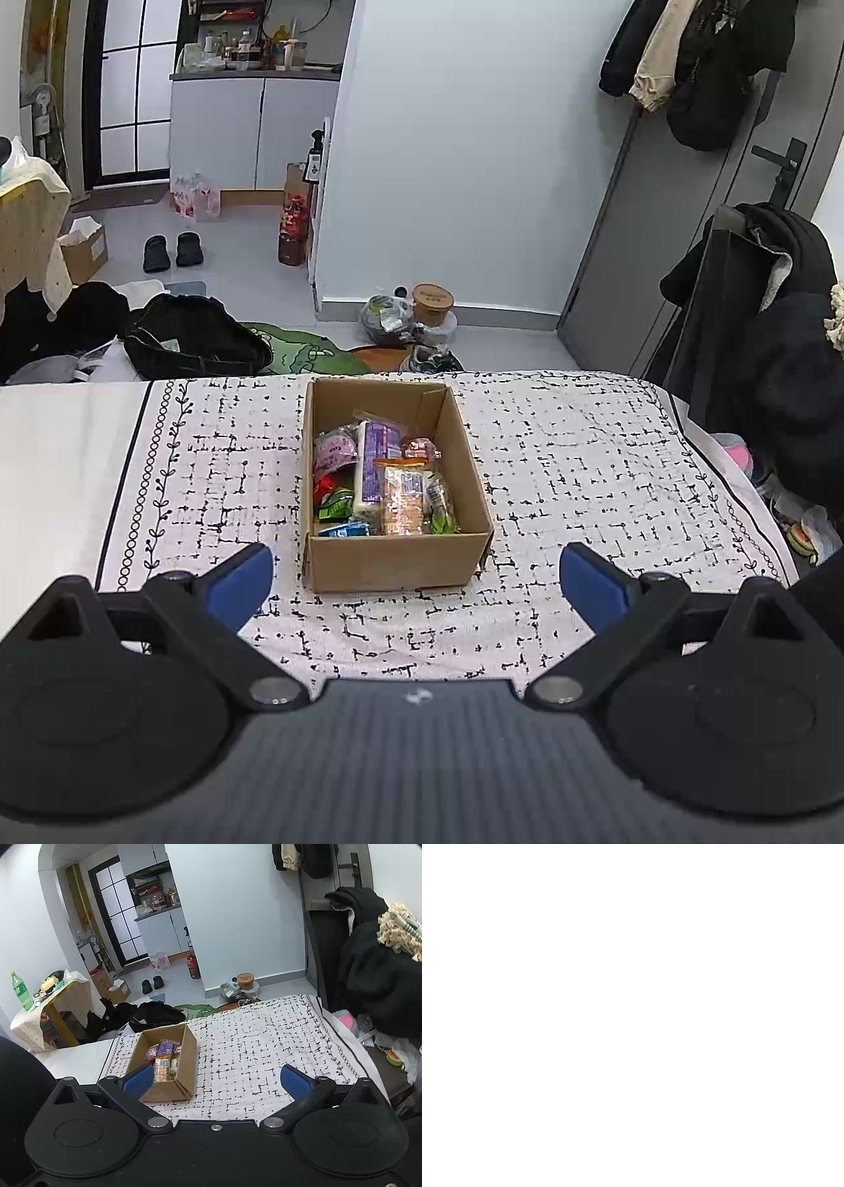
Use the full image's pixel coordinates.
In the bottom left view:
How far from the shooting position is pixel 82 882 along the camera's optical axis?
2142mm

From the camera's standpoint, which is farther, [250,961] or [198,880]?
[250,961]

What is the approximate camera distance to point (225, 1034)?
63.1cm

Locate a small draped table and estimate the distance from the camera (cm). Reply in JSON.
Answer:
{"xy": [52, 1007], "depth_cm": 89.5}

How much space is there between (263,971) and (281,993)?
25.6 cm

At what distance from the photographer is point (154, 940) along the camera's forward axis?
253.8 cm

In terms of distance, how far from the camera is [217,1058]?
563 millimetres

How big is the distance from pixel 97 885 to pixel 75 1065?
3.207 m

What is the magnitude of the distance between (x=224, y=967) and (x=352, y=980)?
4.192ft

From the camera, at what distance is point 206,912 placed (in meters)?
1.343

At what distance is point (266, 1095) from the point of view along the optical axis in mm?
432

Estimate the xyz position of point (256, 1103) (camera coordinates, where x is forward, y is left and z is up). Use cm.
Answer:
(41.3, -9.0, -19.4)

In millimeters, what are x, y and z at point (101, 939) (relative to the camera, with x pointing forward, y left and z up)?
(2754, 1976, 1329)

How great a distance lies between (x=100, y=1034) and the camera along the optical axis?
4.948ft

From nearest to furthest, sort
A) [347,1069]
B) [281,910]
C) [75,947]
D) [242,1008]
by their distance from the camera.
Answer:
[347,1069] < [242,1008] < [281,910] < [75,947]

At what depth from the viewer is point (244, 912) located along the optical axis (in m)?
1.342

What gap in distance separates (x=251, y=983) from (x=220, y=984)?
0.319 m

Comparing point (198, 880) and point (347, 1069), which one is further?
point (198, 880)
